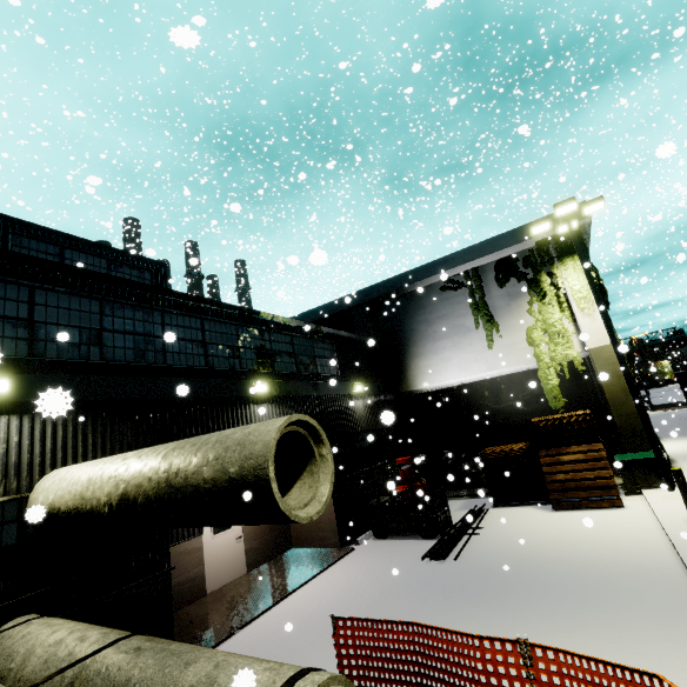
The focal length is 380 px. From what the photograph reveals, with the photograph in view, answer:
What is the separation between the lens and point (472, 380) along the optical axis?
2078 centimetres

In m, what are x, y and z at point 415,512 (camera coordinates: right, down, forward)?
(2.40, 5.61, 12.85)

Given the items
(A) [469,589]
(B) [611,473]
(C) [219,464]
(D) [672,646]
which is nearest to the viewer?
(C) [219,464]

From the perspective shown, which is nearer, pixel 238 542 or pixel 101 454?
pixel 101 454

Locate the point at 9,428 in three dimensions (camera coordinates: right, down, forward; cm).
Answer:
(-549, 139, 609)

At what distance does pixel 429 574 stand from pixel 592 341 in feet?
36.6

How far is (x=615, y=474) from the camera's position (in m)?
15.7

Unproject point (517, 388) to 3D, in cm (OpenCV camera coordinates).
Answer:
(923, 237, 2045)

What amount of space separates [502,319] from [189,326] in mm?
13590

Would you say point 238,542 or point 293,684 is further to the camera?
point 238,542

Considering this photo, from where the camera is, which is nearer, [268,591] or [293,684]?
[293,684]

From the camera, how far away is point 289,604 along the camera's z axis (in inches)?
356

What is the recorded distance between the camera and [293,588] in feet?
32.0

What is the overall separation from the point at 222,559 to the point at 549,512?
1034 cm

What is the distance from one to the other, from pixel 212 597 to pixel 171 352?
6626 millimetres

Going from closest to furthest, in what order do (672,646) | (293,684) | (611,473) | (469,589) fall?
(293,684)
(672,646)
(469,589)
(611,473)

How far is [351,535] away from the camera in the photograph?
13148 millimetres

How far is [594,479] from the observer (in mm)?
13063

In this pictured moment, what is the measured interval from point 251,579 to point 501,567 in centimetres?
680

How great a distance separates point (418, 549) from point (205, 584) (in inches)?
237

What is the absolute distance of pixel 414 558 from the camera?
418 inches

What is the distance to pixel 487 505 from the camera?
1491 cm

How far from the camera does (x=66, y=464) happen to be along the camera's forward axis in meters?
6.64
